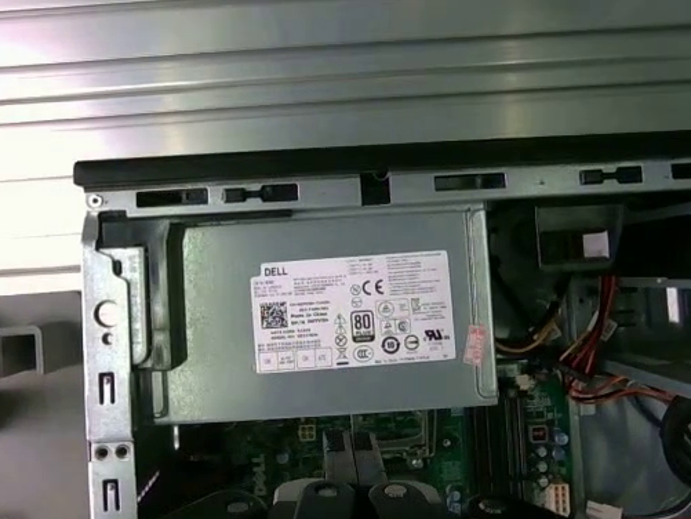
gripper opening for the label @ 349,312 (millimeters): 42
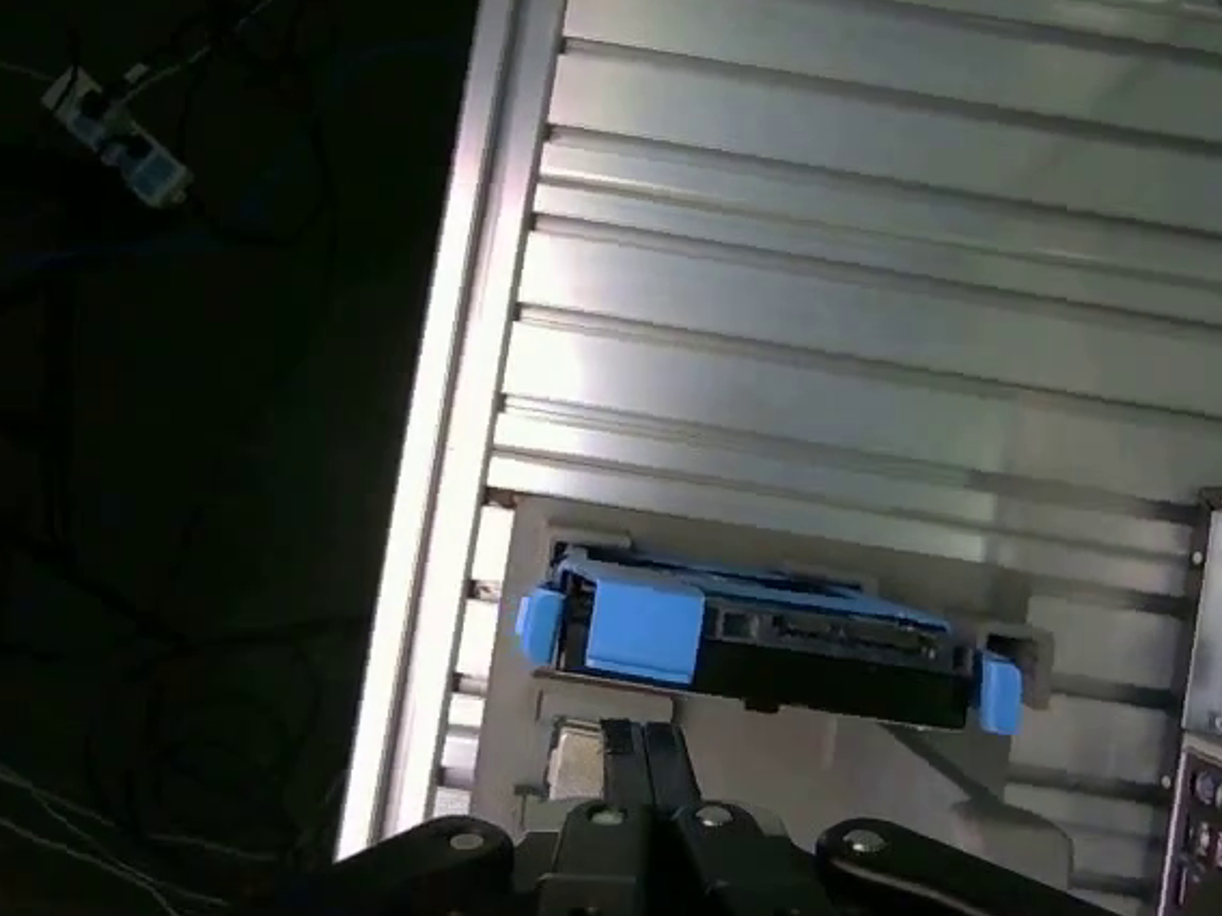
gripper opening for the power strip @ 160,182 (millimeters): 73
